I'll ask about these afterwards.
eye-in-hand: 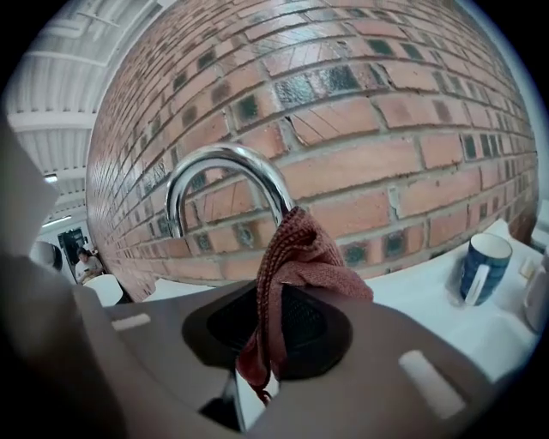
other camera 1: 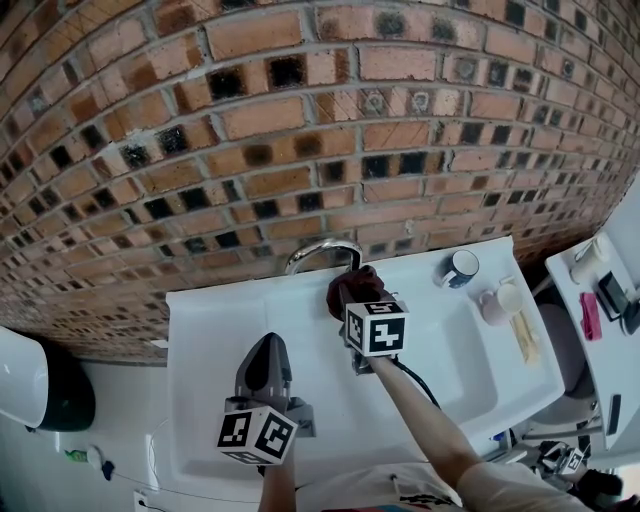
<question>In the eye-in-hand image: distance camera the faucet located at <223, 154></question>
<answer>9.5 centimeters.</answer>
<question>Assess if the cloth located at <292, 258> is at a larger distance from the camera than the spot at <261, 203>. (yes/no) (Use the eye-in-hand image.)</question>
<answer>No.</answer>
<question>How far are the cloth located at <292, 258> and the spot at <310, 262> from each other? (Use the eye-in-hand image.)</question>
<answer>1.4 centimeters.</answer>
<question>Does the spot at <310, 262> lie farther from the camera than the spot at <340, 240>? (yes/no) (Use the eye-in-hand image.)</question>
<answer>No.</answer>
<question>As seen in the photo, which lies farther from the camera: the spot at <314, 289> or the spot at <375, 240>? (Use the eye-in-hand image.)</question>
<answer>The spot at <375, 240>.</answer>
